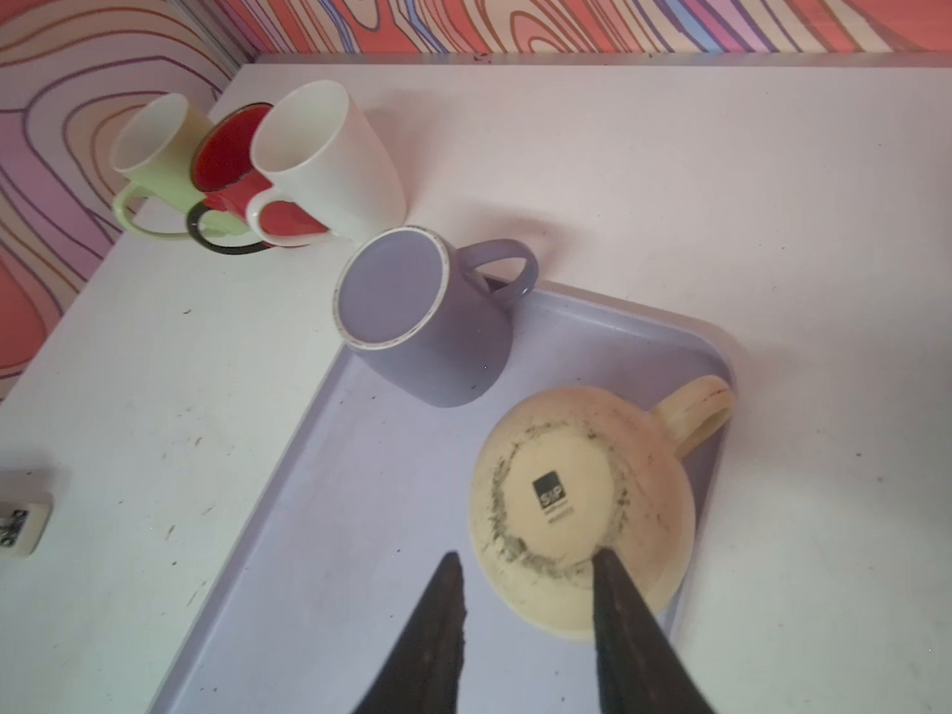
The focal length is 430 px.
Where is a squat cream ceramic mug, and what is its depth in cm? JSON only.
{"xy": [563, 451], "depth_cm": 17.3}
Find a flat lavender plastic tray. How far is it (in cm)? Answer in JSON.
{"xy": [363, 544], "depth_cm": 27.7}
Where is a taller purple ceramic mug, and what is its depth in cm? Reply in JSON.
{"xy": [428, 337], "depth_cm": 22.7}
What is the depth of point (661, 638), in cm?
6.8
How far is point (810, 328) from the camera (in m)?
0.248
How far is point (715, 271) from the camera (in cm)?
27.9
